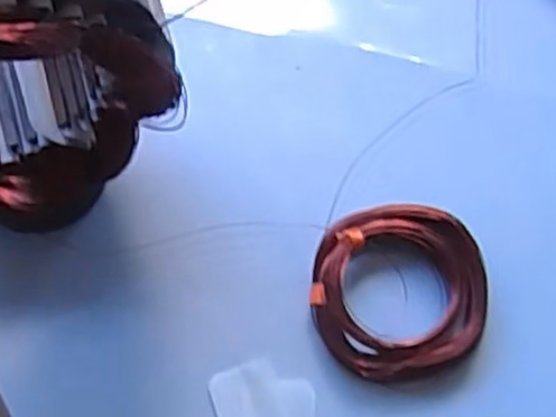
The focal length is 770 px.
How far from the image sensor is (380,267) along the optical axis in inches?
11.25

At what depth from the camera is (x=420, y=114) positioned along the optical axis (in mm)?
291

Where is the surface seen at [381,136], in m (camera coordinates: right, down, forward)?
(0.039, -0.027, 0.290)

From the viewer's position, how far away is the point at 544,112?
0.304 m

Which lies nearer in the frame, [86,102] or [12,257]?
[86,102]

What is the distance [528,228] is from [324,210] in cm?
8.0

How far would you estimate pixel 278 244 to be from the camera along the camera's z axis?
0.283m

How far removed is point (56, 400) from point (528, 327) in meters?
0.177

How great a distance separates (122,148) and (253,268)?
0.207ft

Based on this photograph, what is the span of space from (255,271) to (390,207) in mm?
56

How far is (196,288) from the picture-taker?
28.5cm

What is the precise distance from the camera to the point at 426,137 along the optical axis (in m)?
0.291

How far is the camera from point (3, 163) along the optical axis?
269 millimetres

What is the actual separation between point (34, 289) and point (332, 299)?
110mm

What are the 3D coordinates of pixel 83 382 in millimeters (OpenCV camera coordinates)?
(-71, 64, 283)

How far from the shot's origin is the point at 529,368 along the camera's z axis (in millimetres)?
278

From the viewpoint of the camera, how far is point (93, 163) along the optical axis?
0.272m

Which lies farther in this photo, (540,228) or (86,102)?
(540,228)

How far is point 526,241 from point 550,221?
13mm

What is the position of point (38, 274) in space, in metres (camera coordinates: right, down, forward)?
(-0.088, 0.025, 0.291)
